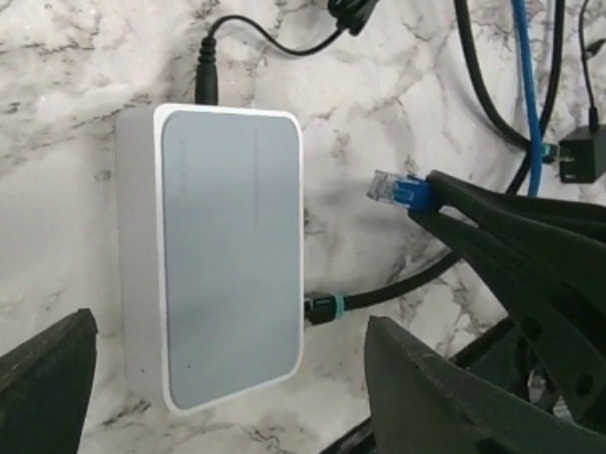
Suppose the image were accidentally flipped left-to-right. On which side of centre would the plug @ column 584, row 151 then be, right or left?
Left.

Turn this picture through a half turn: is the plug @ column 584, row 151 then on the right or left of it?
Left.

